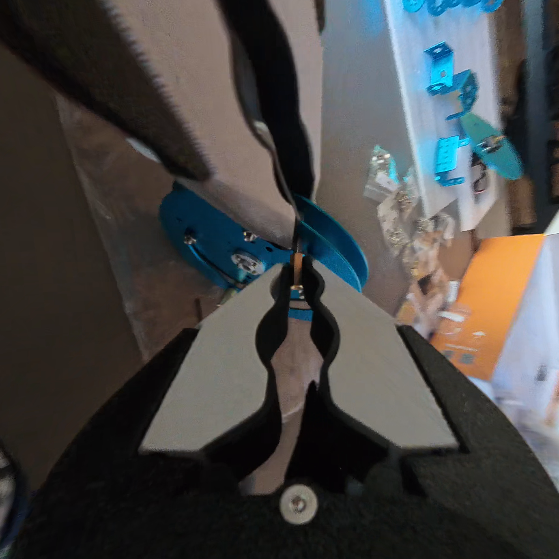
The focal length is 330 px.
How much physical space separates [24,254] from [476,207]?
514 millimetres

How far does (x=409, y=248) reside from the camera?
395mm

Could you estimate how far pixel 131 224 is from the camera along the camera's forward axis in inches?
8.16

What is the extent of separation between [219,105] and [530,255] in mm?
533

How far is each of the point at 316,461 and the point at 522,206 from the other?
3051 mm

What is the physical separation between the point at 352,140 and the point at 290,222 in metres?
0.240

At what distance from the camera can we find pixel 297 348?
289mm

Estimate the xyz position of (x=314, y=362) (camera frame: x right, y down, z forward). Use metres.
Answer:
(0.035, 0.079, 0.303)

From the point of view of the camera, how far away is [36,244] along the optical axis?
0.180 m

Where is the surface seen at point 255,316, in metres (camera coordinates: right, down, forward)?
(-0.007, 0.011, 0.099)

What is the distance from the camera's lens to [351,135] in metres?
0.325

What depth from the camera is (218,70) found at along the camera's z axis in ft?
0.268

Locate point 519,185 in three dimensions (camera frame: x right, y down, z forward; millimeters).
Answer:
(1950, -748, 2543)

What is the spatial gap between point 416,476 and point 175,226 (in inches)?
6.37

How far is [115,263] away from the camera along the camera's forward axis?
0.202 meters

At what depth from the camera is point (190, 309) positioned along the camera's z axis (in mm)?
230

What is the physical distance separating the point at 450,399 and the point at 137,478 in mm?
65

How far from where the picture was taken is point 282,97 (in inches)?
4.40
